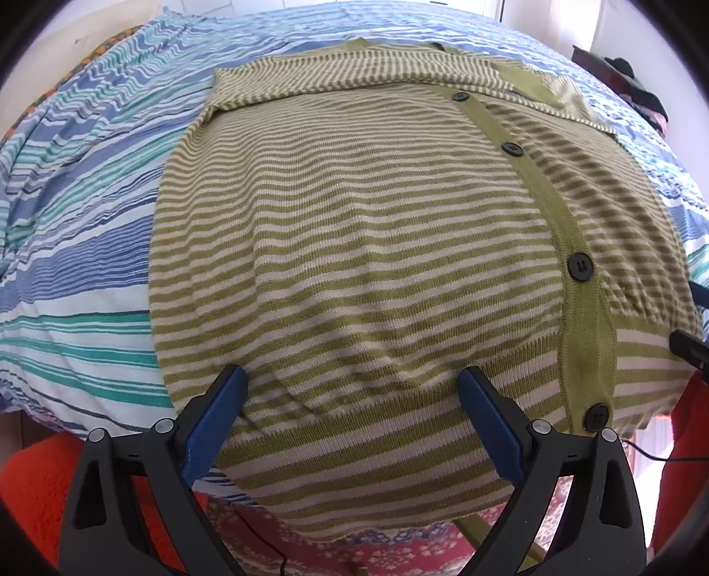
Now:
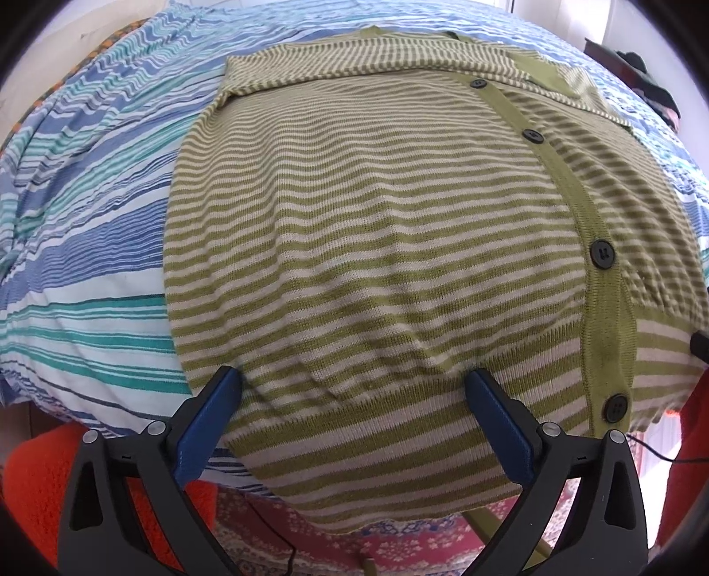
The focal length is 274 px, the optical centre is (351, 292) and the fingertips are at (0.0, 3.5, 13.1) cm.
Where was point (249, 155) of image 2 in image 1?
[232, 174]
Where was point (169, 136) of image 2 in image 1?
[156, 150]
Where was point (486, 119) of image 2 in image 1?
[466, 134]
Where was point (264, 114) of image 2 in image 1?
[247, 130]
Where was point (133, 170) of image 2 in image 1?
[121, 184]
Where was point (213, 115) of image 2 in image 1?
[199, 130]
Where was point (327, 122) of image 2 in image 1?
[307, 139]
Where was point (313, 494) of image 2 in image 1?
[295, 504]
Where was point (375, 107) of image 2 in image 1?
[356, 124]
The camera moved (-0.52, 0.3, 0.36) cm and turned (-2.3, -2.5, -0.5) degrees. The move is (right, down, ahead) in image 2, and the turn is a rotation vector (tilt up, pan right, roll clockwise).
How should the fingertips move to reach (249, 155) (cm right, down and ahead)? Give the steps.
In image 1: (232, 174)
Lens distortion: too large to triangulate
Depth by eye ≈ 13.6 cm
Right of the camera ≈ -5.9 cm
Down from the camera ≈ -7.9 cm
Offset = (right, down, depth) - fingertips = (-5.9, -7.9, 13.6) - (0.0, 3.5, 13.1) = (-5.9, -11.4, 0.5) cm
If I closed now, would that point be between the fingertips? no
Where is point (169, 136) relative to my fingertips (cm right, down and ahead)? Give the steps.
In image 1: (156, 150)
Lens distortion: too large to triangulate
Depth by eye ≈ 18.5 cm
Right of the camera ≈ -17.2 cm
Down from the camera ≈ -14.8 cm
Offset = (right, down, depth) - fingertips = (-17.2, -14.8, 18.5) - (0.0, 3.5, 13.1) = (-17.2, -18.3, 5.4) cm
If I closed now, would that point be between the fingertips? no
